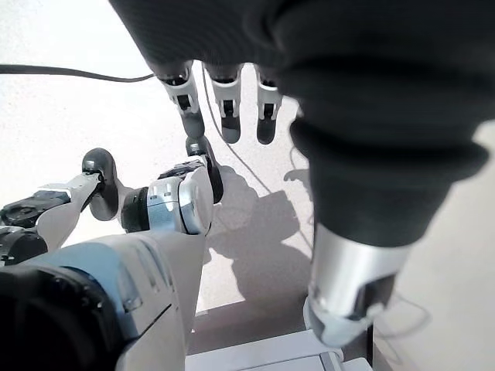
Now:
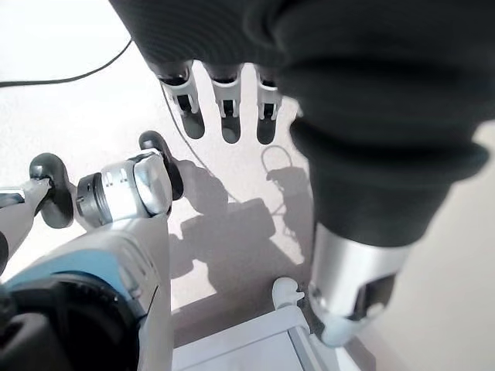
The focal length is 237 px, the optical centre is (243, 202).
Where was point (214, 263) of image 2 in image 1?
[244, 270]
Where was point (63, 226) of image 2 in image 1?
[107, 219]
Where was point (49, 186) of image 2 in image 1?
[99, 181]
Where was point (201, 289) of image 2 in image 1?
[229, 294]
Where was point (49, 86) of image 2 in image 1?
[106, 84]
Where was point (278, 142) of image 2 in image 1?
hidden
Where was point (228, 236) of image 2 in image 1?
[262, 244]
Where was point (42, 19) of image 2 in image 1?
[105, 19]
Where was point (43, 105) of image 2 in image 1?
[100, 102]
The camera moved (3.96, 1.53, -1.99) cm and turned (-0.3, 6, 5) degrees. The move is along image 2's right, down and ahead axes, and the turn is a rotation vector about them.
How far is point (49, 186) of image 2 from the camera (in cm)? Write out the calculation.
In image 1: (99, 181)
Lens distortion: too large to triangulate
Depth by eye ≈ 55.4 cm
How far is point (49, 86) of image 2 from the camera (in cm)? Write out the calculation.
In image 1: (106, 84)
Lens distortion: small
Corrected for the turn = (106, 84) rotated by (0.3, -6, -5) degrees = (59, 88)
Parallax in x = 59 - 49 = 10 px
Pixels from centre = 59 - 243 = -184 px
Depth = (focal length × move right - pixels from centre × move ahead) / parallax = (237 × 3.96 - (-184) × (-1.99)) / 10 = (938.52 - 366.16) / 10 = 572.36 / 10 = 57.2 cm
